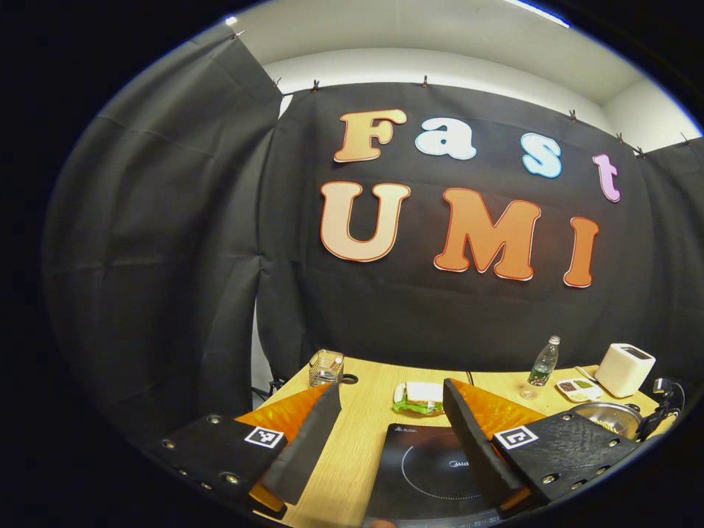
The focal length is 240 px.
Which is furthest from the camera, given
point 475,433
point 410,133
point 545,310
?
point 410,133

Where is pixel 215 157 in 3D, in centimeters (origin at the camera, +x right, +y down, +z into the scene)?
(-48.2, -40.3, 62.2)

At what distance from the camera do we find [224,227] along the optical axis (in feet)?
2.290

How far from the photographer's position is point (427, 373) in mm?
649

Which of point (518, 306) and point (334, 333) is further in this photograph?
point (334, 333)

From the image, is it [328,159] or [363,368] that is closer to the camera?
[363,368]

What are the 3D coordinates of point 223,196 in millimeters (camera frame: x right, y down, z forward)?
(-447, -256, 682)

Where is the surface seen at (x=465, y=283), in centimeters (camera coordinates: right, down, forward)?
(37.9, 7.5, 72.1)

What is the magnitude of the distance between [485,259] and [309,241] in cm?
64.6

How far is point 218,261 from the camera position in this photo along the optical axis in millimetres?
688

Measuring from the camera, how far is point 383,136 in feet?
2.605

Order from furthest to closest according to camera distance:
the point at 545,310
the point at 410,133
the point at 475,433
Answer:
1. the point at 410,133
2. the point at 545,310
3. the point at 475,433

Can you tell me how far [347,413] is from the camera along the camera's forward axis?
44.4 centimetres

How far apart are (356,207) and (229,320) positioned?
63.5cm

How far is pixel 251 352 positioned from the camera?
80.1 centimetres

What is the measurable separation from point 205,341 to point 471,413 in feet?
2.682

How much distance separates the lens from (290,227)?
34.89 inches

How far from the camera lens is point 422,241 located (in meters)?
0.758

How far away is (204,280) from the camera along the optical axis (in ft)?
2.125

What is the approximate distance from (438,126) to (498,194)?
39.3 cm

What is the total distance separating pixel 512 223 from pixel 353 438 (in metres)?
0.851

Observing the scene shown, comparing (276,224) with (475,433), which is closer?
(475,433)

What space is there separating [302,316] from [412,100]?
1158 mm
